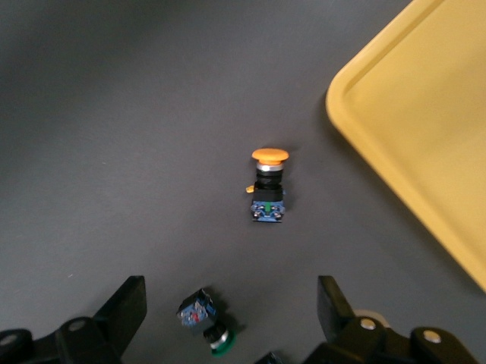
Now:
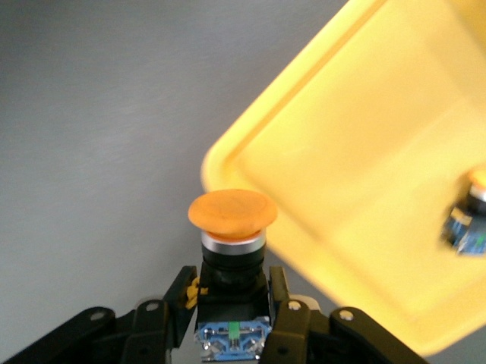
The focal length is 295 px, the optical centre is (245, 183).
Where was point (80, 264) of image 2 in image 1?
[184, 197]
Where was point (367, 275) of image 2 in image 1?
[456, 217]
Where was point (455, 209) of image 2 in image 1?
out of view
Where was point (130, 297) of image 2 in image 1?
[225, 235]
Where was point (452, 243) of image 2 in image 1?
out of view
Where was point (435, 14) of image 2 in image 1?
out of view
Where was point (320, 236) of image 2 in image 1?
[414, 172]
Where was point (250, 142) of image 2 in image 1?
[361, 78]
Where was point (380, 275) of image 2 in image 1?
[469, 217]
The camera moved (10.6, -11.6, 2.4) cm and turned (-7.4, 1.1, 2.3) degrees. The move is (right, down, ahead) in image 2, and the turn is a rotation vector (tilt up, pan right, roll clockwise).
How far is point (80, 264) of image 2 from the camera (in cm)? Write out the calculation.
Same point in image 1: (184, 197)
Lens distortion: small
Corrected for the turn = (184, 197) rotated by (7.4, -1.1, -2.3) degrees = (178, 161)
Shift in y = 161 - 264 = -103 px
Pixels from centre = 161 - 183 = -22 px
Depth = (focal length * move down - pixels from centre * move ahead) / shift = (295 * (-11.6) - (-22) * 2.4) / (-103) = (-3422 - (-52.8)) / (-103) = -3369.2 / (-103) = 32.7 cm
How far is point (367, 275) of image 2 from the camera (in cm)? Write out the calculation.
Same point in image 1: (456, 217)
Lens distortion: small
Corrected for the turn = (456, 217) rotated by (7.4, -1.1, -2.3) degrees = (447, 170)
Shift in y = 170 - 275 = -105 px
Pixels from centre = 170 - 183 = -13 px
Depth = (focal length * move down - pixels from centre * move ahead) / shift = (295 * (-11.6) - (-13) * 2.4) / (-105) = (-3422 - (-31.2)) / (-105) = -3390.8 / (-105) = 32.3 cm
